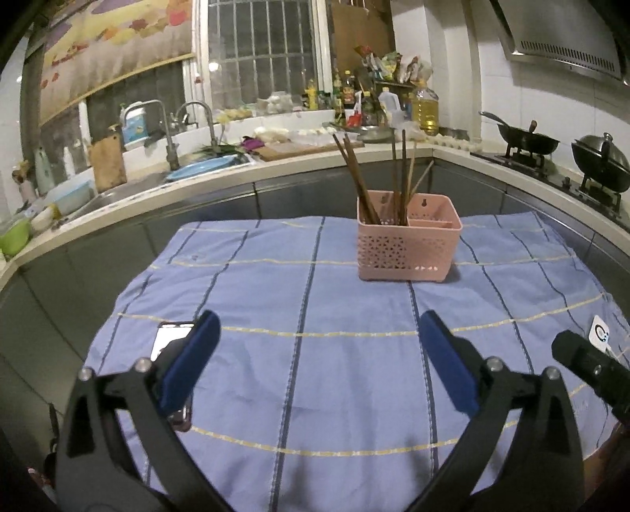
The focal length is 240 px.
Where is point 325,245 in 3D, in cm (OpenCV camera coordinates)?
(1.4, -0.8, 48.4)

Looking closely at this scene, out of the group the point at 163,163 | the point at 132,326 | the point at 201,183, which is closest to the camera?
the point at 132,326

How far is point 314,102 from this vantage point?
3.756ft

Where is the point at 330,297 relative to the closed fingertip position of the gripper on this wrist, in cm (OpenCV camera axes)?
(1.7, 3.8, 23.3)

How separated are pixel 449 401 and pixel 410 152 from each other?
2.925ft

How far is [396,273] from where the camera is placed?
1.227ft

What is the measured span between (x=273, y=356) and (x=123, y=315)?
291 millimetres

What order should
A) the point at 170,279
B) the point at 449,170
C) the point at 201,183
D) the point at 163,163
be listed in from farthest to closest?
the point at 163,163 > the point at 449,170 > the point at 201,183 > the point at 170,279

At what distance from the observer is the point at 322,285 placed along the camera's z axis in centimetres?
38.4

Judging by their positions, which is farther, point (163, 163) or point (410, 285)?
point (163, 163)

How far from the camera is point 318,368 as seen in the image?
0.868 feet

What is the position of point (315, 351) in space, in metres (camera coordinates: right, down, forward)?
(-0.004, 0.128, 0.285)

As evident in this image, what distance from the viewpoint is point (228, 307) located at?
34.5cm

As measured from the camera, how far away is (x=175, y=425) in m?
0.19

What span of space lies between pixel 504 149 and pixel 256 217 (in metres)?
1.30

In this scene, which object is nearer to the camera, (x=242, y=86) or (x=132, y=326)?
(x=132, y=326)

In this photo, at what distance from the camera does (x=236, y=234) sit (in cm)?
52.9

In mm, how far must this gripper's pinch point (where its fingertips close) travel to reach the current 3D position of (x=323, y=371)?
171

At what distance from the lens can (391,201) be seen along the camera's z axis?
401 mm

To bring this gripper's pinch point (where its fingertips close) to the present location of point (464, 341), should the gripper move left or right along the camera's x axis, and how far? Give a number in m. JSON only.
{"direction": "right", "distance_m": 0.057}

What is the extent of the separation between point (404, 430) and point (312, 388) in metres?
0.12

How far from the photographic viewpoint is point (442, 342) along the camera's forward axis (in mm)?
83

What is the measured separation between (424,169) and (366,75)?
0.64 meters

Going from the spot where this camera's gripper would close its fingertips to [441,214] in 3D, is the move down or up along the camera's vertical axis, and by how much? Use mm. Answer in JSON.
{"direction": "up", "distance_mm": 98}

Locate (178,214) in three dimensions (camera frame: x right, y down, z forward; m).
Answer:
(-0.426, -0.106, 0.644)

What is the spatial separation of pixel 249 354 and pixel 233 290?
0.13 meters
